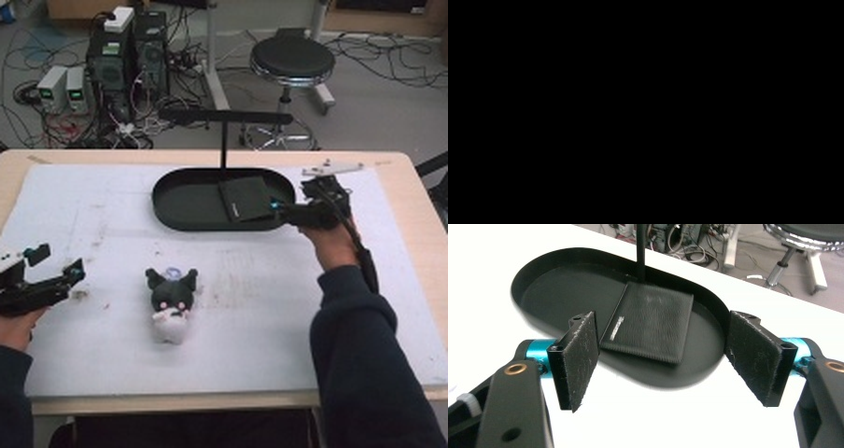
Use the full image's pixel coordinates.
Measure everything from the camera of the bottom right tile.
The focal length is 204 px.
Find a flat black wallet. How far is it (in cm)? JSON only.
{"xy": [651, 322], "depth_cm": 24.4}
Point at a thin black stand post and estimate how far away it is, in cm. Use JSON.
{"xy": [639, 252], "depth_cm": 26.4}
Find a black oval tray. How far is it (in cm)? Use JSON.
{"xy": [541, 271], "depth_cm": 30.9}
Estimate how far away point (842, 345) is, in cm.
25.4
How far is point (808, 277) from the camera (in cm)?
135.1
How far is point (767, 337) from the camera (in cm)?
8.1
